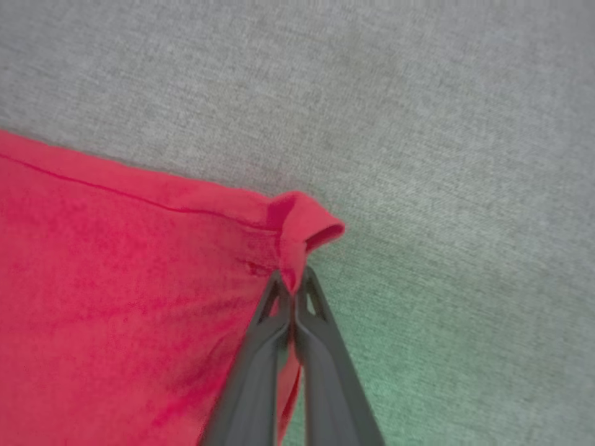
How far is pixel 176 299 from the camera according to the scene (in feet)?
0.328

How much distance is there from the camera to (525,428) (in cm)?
11.7

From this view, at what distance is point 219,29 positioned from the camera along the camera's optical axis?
0.123 meters

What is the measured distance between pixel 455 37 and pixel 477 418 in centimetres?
15.7

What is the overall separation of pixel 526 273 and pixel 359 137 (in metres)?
0.085

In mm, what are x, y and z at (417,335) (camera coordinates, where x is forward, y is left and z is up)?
(115, -45, -42)

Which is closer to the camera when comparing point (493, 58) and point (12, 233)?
point (12, 233)

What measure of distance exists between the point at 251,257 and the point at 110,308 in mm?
50

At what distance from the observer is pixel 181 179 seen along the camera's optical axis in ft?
0.342

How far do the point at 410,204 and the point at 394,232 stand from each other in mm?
13

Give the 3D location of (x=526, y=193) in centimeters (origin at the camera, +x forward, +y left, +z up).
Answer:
(12.7, -9.4, 1.2)

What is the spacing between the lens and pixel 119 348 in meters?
0.097

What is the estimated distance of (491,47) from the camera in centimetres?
13.6

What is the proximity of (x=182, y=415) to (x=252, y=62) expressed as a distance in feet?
0.435

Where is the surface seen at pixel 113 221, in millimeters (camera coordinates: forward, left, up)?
(101, 63, 0)

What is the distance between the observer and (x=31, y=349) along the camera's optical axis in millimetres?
95

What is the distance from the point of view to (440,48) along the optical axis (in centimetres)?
13.3

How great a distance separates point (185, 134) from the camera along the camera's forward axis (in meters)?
0.116

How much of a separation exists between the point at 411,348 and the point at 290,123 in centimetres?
9.7
